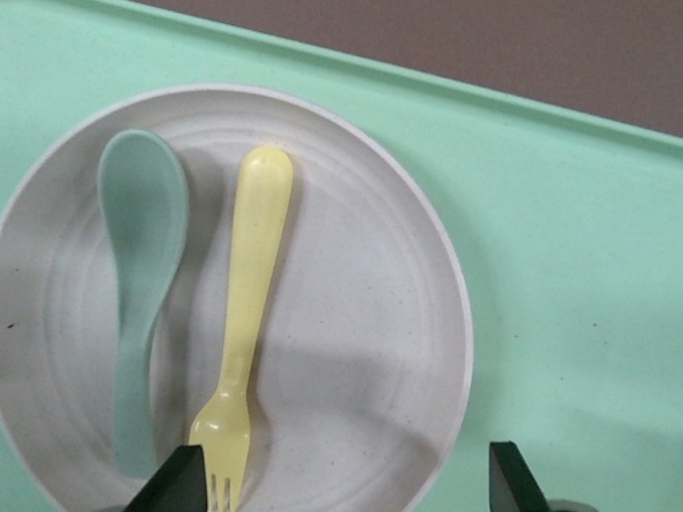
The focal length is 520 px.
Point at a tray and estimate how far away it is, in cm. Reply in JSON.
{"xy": [593, 280], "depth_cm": 20.7}
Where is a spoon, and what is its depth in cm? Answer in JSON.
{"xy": [144, 280], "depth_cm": 20.3}
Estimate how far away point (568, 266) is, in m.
0.208
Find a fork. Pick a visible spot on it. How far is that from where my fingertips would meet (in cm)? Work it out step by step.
Where the fingertips would meet: at (348, 457), depth: about 16.4 cm
Fork: at (249, 308), depth: about 21.0 cm
Forward = object depth - fingertip depth = 21.0 - 16.4 = 4.6 cm
Right of the fingertips: about -4.3 cm
Down from the fingertips: about -4.4 cm
Total distance = sqrt(forward^2 + right^2 + down^2) = sqrt(4.6^2 + (-4.3)^2 + (-4.4)^2) = 7.7 cm
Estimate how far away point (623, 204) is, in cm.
20.4
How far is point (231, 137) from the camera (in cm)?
20.7
